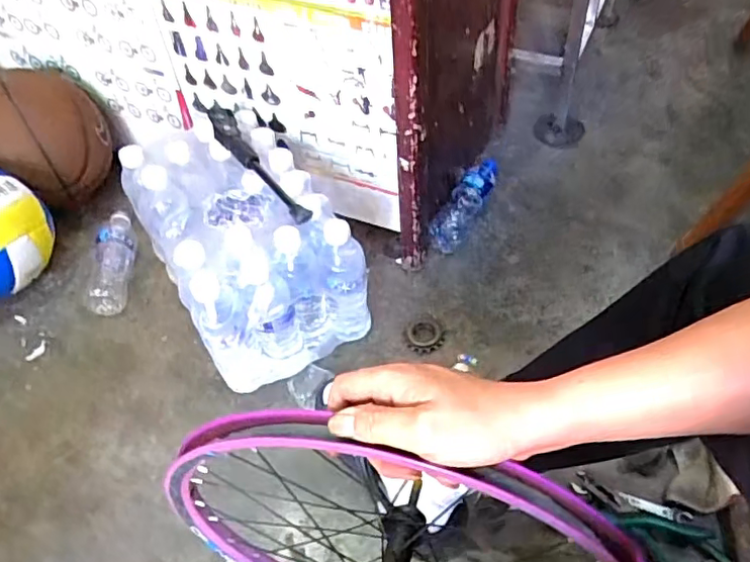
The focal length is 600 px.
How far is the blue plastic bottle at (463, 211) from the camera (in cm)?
110.0
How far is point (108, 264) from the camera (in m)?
0.976
